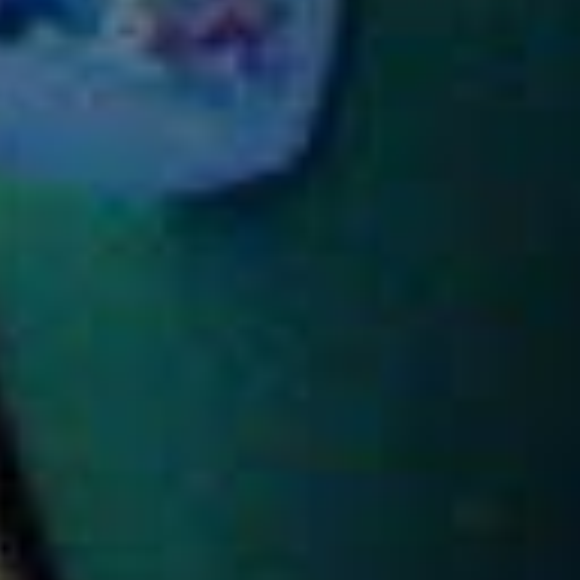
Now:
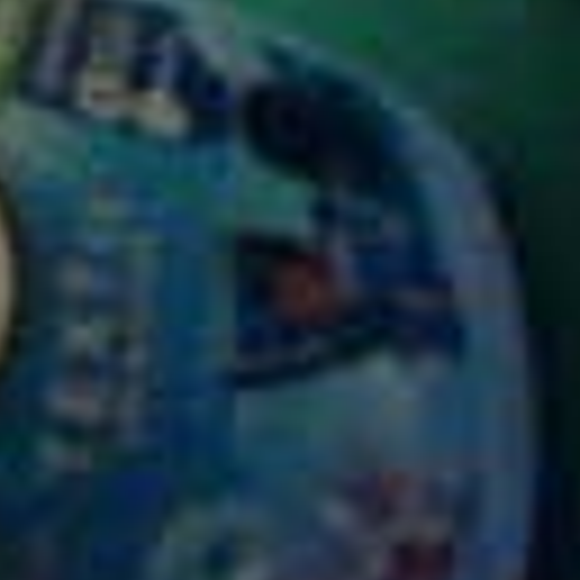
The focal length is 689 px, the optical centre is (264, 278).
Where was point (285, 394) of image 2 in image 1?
out of view
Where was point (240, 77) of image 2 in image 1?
out of view
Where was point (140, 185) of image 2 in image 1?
out of view
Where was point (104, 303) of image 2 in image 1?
out of view
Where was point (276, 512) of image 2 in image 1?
out of view
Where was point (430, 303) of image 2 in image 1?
out of view
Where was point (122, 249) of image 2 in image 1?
out of view
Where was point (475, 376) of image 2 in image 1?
out of view
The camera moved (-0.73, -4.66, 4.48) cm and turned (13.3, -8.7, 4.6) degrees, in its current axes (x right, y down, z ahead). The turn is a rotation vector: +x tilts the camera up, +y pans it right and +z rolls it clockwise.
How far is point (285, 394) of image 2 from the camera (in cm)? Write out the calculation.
In image 1: out of view, so can't triangulate
Estimated depth: about 6.9 cm
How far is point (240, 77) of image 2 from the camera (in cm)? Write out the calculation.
In image 1: out of view, so can't triangulate
Estimated depth: about 8.3 cm
